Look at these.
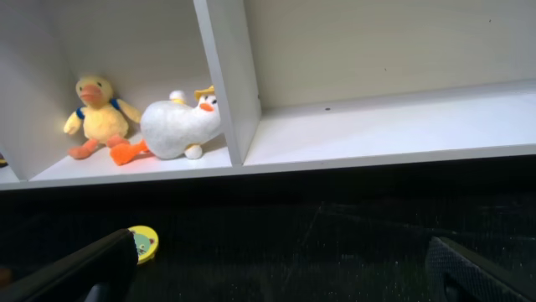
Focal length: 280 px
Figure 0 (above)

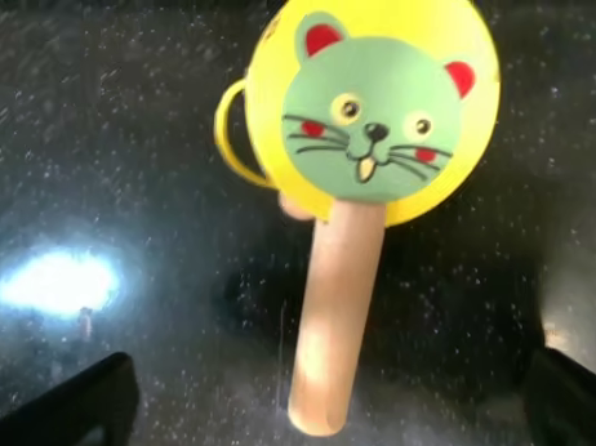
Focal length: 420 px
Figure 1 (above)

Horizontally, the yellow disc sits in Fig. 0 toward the left.
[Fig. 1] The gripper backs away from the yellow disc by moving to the left.
